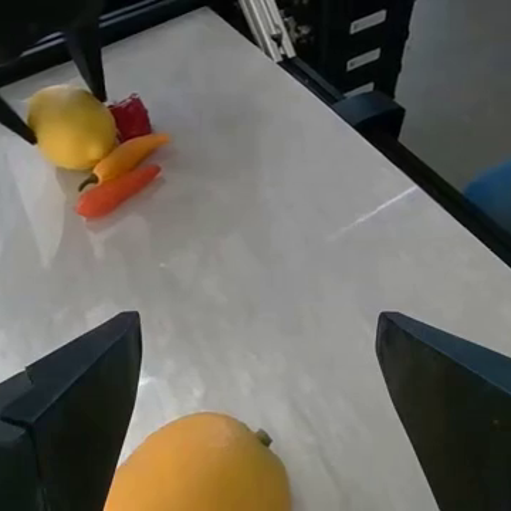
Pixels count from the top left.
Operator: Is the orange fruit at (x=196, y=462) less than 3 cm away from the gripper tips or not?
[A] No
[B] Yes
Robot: A
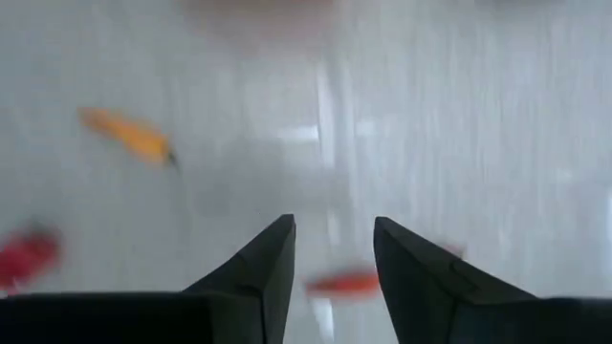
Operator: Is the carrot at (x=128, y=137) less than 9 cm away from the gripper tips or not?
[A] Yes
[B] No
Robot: B
